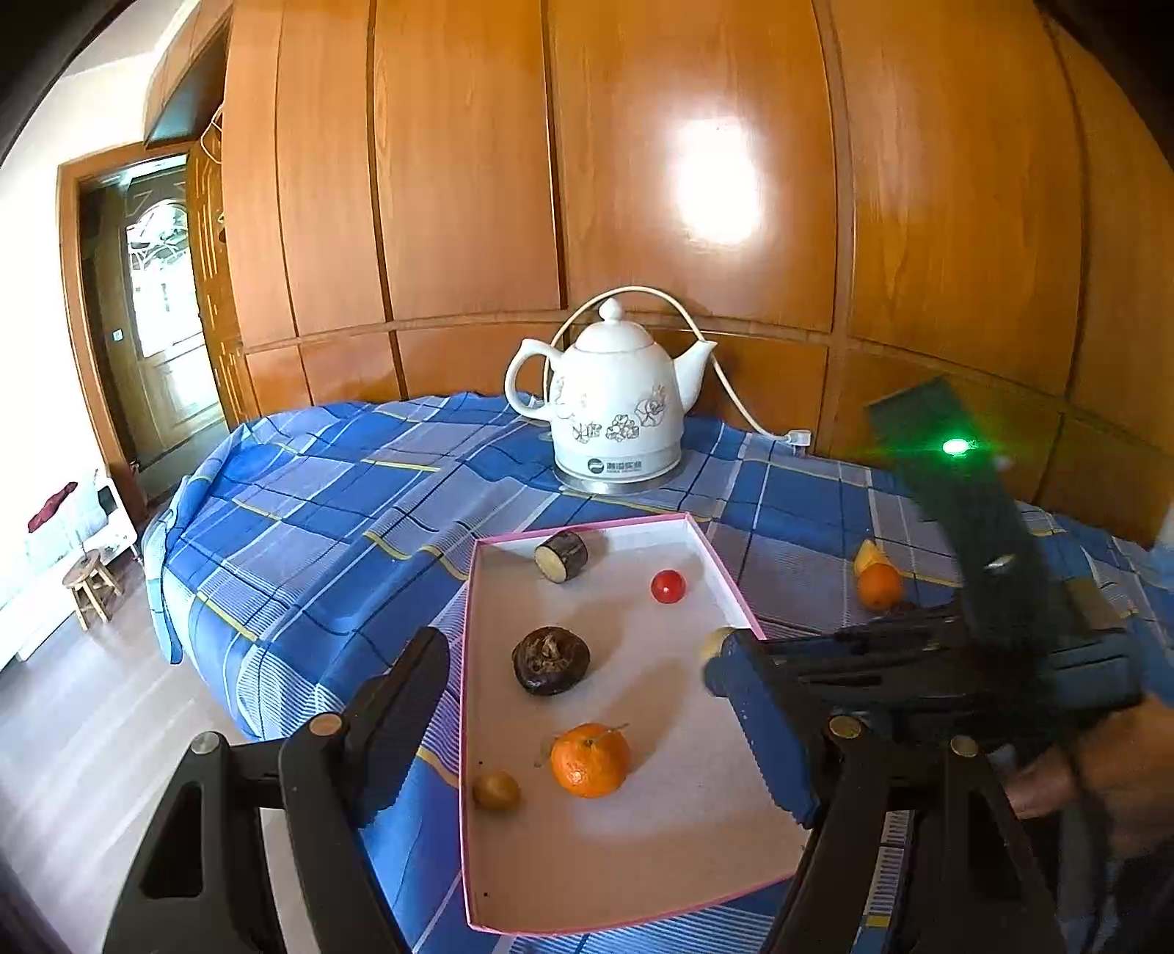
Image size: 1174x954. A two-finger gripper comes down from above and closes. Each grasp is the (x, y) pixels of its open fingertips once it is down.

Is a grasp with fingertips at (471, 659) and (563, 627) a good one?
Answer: No

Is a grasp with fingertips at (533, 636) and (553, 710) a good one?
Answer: Yes

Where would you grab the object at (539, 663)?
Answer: [[500, 676], [607, 658]]

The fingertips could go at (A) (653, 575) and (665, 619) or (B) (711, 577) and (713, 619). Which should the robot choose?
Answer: A

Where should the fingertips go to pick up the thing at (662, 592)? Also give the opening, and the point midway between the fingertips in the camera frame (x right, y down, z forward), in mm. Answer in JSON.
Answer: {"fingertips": [[637, 590], [697, 602]], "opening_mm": 48, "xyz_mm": [63, 64, 335]}

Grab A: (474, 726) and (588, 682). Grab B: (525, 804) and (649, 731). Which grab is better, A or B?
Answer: B

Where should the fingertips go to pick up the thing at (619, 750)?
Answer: [[536, 776], [649, 763]]

